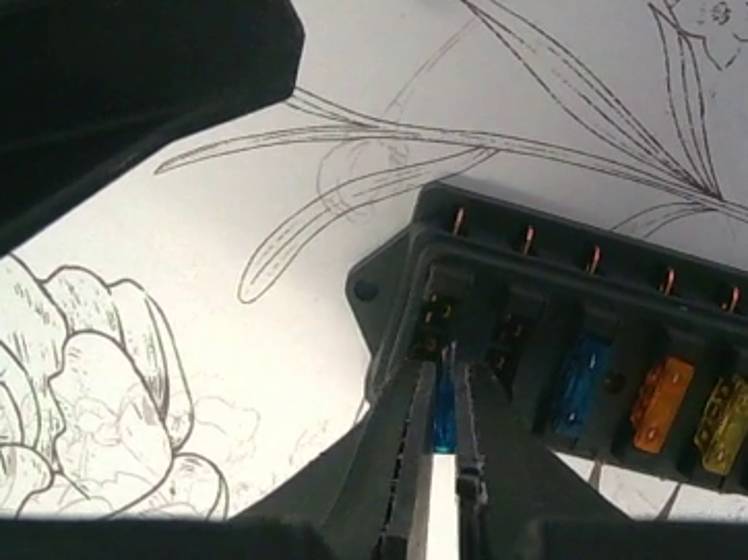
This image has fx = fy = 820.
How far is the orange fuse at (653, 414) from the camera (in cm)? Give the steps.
True size ≈ 2.0 cm
Endpoints: (638, 450), (677, 359)
Size in the image = √((677 − 638)² + (450 − 359)²) = 99 px
Depth = focal length × true size ÷ size in the image = 820 × 2.0 ÷ 99 = 16.6 cm
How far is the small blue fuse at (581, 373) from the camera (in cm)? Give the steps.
True size ≈ 2.0 cm
Endpoints: (561, 435), (593, 337)
Size in the image = √((593 − 561)² + (435 − 337)²) = 103 px
Depth = focal length × true size ÷ size in the image = 820 × 2.0 ÷ 103 = 15.9 cm
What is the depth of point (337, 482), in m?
0.088
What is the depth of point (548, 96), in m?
0.178
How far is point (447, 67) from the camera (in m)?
0.175
